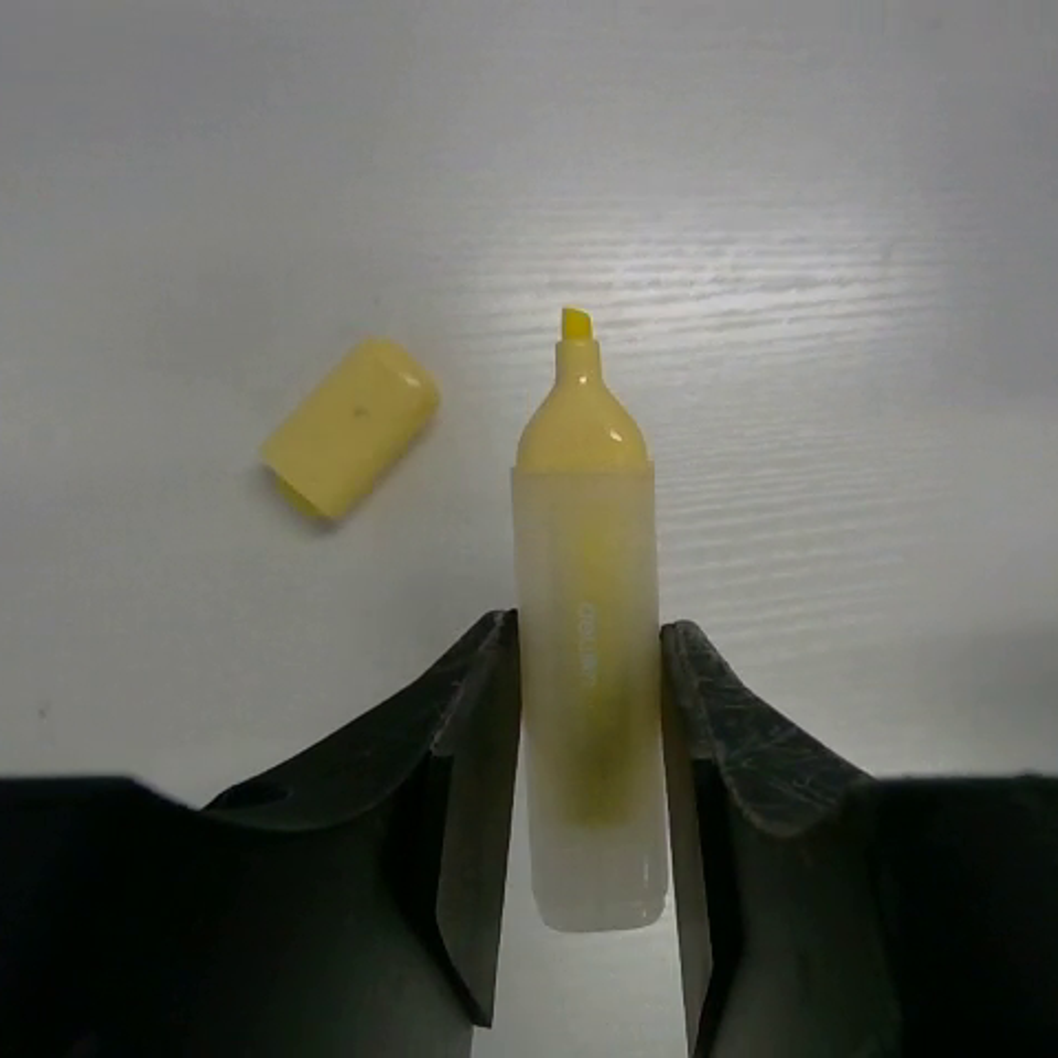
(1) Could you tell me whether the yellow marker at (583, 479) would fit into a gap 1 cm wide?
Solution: No
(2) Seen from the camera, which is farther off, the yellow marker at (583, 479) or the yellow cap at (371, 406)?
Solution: That would be the yellow cap.
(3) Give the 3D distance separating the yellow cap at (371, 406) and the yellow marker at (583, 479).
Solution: Around 8.8 cm.
